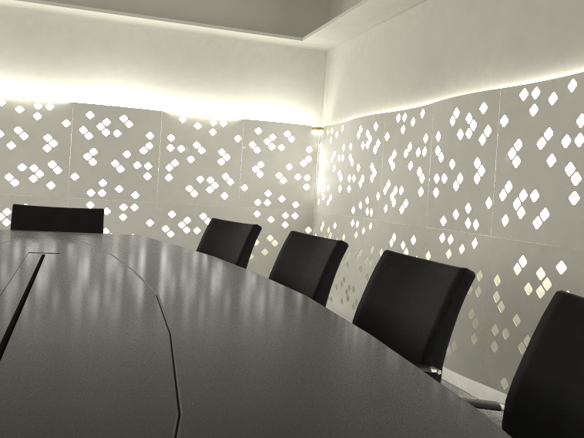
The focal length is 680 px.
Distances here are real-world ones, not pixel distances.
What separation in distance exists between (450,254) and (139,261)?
183 centimetres

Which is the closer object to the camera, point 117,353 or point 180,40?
point 117,353

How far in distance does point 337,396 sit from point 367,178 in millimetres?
3547

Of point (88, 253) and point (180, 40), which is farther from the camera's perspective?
point (180, 40)

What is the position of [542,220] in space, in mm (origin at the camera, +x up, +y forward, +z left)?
(-8, 2629, -973)

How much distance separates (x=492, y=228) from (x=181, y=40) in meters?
2.98

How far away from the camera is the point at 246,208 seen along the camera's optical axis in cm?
510

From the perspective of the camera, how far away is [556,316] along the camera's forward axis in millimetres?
1147

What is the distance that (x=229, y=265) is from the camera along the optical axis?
2132 millimetres

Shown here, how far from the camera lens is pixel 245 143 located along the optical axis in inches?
199

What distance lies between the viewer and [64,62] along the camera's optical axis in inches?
189

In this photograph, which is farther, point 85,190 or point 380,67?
point 85,190

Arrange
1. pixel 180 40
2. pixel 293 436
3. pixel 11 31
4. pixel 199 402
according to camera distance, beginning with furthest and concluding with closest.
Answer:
pixel 180 40 → pixel 11 31 → pixel 199 402 → pixel 293 436

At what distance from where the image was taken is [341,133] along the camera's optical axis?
4.81m

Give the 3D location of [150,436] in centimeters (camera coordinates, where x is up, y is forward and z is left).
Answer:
(-21, 66, 13)

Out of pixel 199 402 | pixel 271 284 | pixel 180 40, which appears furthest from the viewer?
pixel 180 40

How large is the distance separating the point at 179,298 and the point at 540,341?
0.73 metres

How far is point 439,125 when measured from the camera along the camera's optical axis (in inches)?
136

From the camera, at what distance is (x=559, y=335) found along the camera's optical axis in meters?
1.12

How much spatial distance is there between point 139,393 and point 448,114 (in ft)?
9.25

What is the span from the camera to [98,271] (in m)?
1.82

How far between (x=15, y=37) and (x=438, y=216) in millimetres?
3161

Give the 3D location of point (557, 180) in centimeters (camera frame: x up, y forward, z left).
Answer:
(15, 257, -101)
